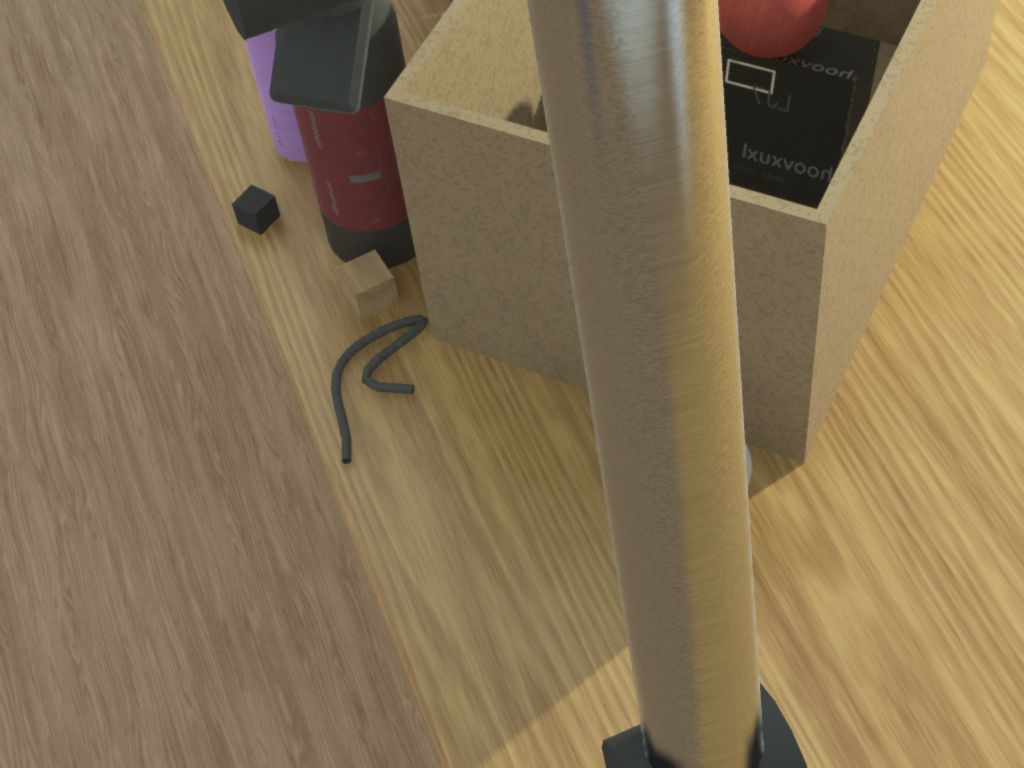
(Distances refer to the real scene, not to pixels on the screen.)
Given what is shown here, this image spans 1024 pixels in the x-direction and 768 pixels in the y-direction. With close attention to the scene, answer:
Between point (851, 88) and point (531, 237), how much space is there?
0.247 metres

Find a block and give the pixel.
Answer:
(256,209)

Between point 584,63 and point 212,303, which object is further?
point 212,303

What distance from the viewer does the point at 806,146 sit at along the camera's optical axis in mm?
1115

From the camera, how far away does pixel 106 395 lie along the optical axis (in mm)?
2033

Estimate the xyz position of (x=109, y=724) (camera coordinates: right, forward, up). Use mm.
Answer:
(-423, 1771, -358)

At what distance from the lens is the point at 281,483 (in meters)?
1.934

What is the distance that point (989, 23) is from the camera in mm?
1181

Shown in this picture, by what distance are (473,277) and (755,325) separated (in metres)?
0.188

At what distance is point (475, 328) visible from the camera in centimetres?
108.8

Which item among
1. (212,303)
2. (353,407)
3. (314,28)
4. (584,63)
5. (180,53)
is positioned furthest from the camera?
(212,303)

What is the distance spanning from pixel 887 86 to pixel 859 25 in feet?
1.143

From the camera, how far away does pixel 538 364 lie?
1087mm

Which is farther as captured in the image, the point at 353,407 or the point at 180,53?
the point at 180,53

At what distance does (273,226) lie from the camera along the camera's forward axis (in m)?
1.194

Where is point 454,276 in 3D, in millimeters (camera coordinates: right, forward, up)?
(-36, 1052, 67)

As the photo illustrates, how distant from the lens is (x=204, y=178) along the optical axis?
2236 millimetres

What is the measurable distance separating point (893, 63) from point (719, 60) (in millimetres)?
515
